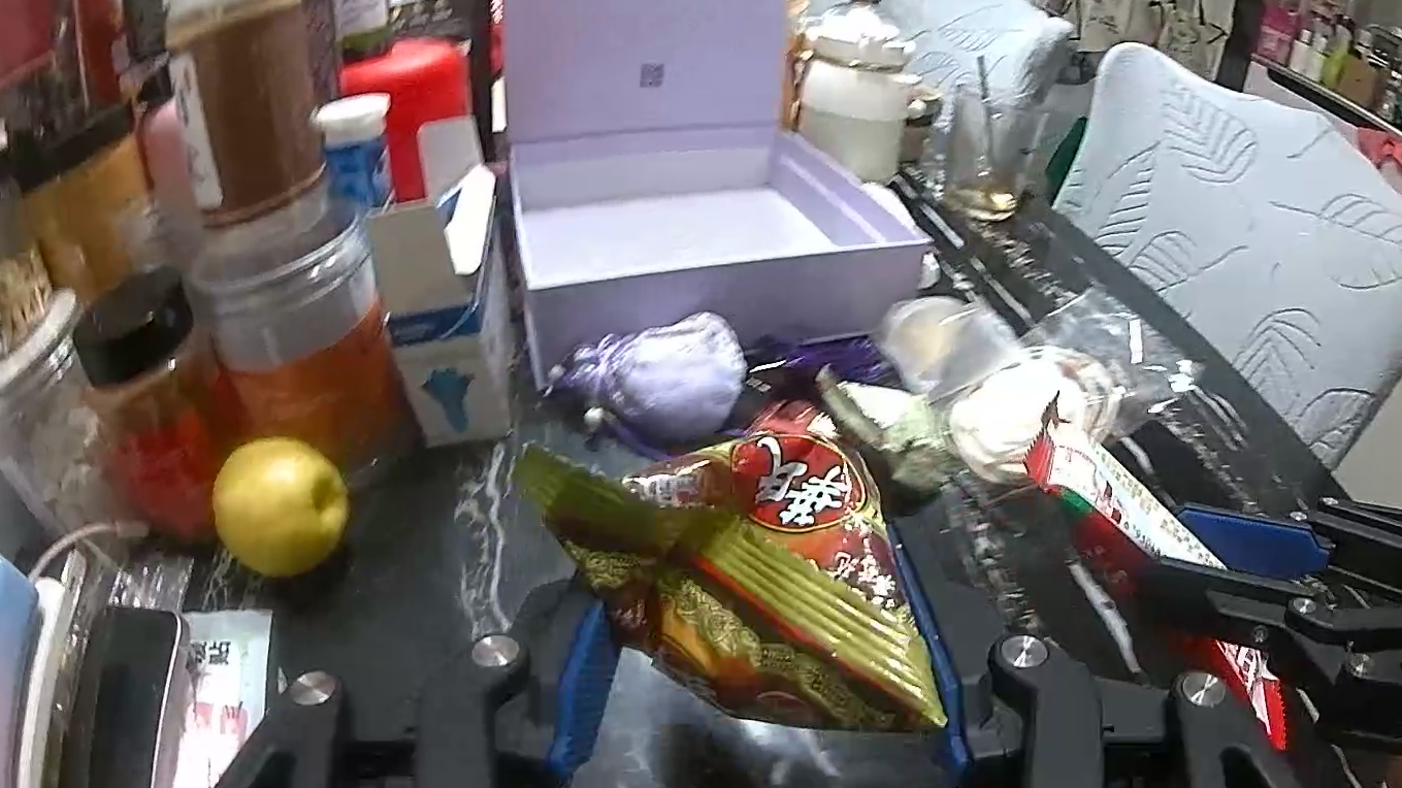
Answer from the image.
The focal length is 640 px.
Q1. Looking from the camera, on which side of the lilac pouch would you find the yellow apple, right or left?
A1. left

Q2. From the camera's view, would pushing the lilac pouch on its left side make it slide toward the yellow apple?
A2. no

Q3. If this photo were turned upside down, which would then appear higher in it: the lilac pouch or the yellow apple?
A3. the yellow apple

